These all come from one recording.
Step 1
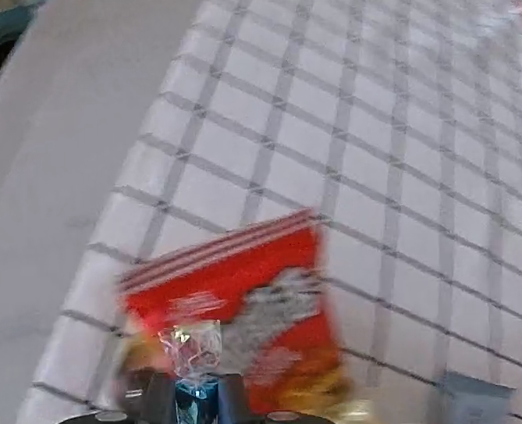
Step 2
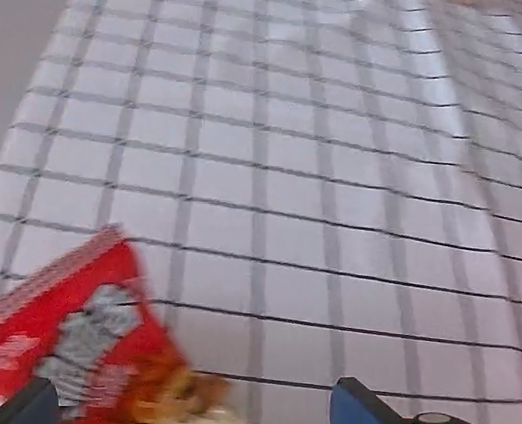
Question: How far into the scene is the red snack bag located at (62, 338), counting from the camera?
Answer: 0.231 m.

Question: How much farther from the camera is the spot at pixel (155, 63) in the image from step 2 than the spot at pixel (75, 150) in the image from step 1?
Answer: 0.126 m.

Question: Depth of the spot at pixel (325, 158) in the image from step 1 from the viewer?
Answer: 0.381 m.

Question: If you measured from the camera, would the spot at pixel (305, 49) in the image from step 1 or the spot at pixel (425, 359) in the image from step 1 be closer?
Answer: The spot at pixel (425, 359) in the image from step 1.

